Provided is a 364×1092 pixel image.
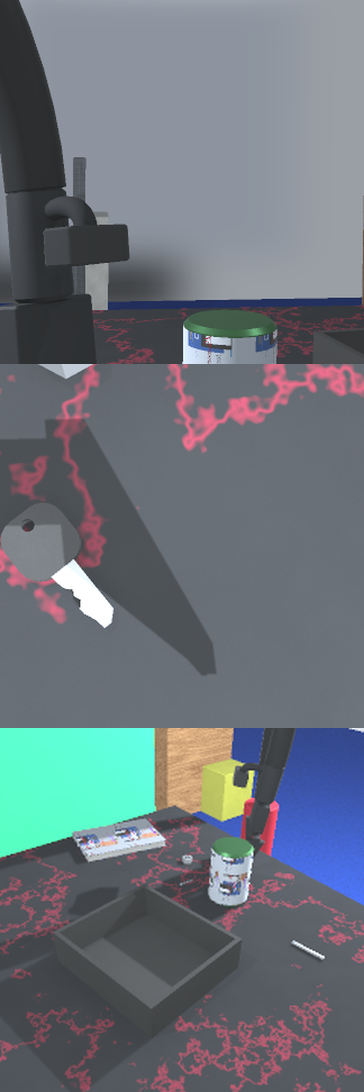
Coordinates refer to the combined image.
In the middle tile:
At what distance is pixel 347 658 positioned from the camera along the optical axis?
0.551ft

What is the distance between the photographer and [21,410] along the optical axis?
0.174 metres

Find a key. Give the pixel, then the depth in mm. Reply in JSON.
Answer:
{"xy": [53, 556], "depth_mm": 163}

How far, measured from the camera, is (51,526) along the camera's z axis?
0.165 meters

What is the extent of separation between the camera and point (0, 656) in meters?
0.161

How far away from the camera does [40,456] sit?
172 mm

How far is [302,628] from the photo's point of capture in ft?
0.553

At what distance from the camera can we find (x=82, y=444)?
0.174m

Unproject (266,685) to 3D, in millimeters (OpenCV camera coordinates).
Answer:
(26, 43, 165)

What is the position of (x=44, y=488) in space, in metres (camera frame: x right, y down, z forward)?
(-0.044, -0.018, 0.170)

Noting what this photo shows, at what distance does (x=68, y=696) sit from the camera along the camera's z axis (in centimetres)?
16.0

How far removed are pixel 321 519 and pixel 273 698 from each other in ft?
0.193
